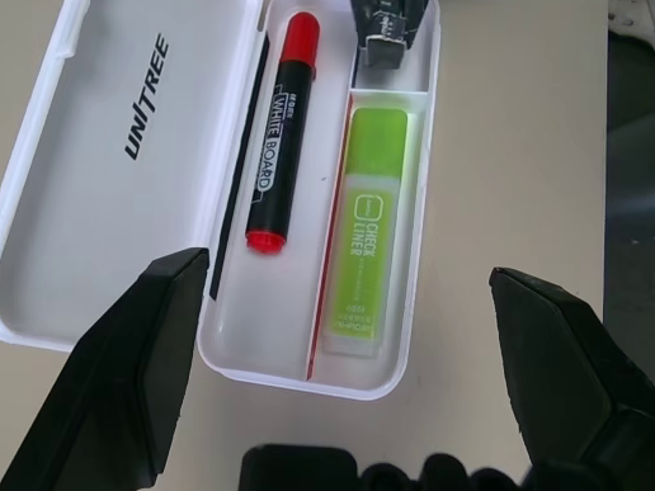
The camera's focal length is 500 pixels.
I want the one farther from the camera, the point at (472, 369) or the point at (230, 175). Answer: point at (230, 175)
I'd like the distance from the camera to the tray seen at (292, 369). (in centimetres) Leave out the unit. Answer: 20.6
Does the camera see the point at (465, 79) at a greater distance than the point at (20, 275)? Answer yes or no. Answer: Yes
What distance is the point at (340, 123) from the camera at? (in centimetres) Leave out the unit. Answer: 24.0
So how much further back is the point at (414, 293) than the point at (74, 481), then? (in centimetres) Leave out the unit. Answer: 14.5
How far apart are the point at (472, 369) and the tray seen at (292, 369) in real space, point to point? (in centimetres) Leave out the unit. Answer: 7.3
